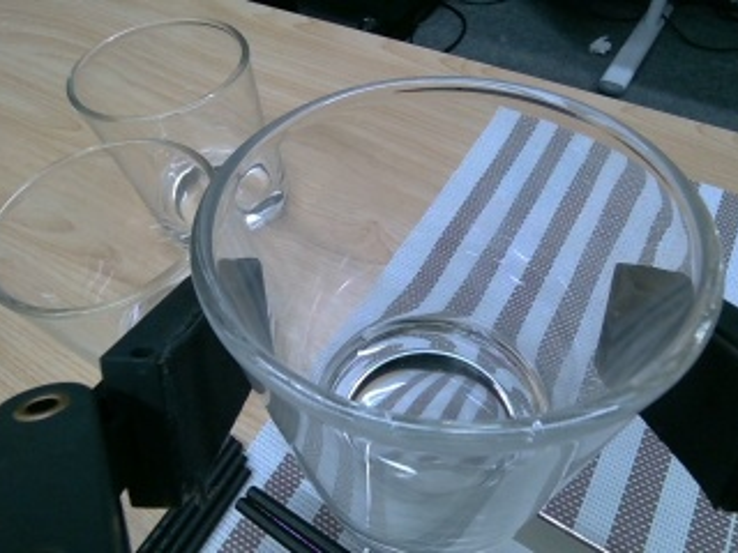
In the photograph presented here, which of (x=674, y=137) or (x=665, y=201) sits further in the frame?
(x=674, y=137)

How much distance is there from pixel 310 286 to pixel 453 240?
31mm

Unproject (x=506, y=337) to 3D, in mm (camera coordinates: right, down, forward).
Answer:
(34, 15, 120)

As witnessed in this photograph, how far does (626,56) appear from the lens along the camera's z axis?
131.6 centimetres

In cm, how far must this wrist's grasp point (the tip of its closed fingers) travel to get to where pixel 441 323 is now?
1.4

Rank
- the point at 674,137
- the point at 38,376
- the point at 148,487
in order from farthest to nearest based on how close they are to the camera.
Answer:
the point at 674,137
the point at 38,376
the point at 148,487

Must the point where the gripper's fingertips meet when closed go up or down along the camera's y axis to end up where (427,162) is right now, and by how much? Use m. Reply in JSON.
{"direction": "up", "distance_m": 0.028}

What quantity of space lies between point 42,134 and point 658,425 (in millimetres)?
373

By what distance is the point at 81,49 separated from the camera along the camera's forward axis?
0.386m

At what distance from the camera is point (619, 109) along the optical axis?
295 millimetres

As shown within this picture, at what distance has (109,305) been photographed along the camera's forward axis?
0.459 ft

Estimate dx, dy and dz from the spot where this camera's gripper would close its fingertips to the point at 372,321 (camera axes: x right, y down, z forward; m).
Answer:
(-0.013, 0.004, 0.010)

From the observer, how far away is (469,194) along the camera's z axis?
0.097 metres

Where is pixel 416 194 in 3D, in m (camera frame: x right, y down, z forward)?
(0.010, -0.016, 0.099)

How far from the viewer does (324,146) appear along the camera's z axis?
9.2cm

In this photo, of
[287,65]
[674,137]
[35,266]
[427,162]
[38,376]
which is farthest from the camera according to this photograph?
[287,65]

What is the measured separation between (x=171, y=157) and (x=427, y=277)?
114 millimetres

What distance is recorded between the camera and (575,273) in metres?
0.096

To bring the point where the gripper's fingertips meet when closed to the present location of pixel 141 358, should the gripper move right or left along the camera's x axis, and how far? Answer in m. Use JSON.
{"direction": "left", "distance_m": 0.043}

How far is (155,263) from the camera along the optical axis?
0.750ft

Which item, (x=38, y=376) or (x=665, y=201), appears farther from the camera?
(x=38, y=376)

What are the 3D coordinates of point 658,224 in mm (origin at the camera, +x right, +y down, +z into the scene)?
(47, -8, 79)

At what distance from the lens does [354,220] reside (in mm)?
102

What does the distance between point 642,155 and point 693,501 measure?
150 millimetres

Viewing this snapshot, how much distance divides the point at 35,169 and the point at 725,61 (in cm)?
164.8
